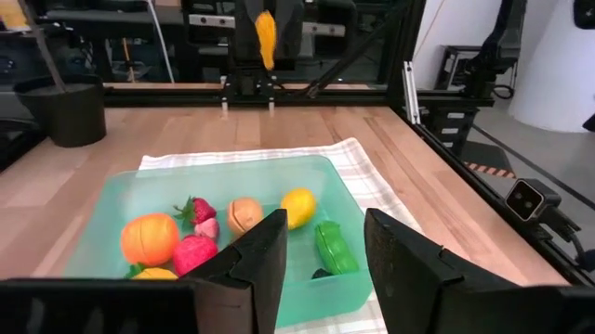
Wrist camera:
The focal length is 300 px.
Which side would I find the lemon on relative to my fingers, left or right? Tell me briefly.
The lemon lies to the gripper's left.
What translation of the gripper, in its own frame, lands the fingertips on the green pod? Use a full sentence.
Reaching the green pod means the fingers travel 2.3 cm to the right, 12.8 cm down and 17.3 cm forward.
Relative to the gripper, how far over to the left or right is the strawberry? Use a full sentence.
Seen from the wrist camera, the strawberry is offset from the fingertips by 13.0 cm to the left.
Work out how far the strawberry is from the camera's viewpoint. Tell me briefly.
The camera depth at the strawberry is 35.0 cm.
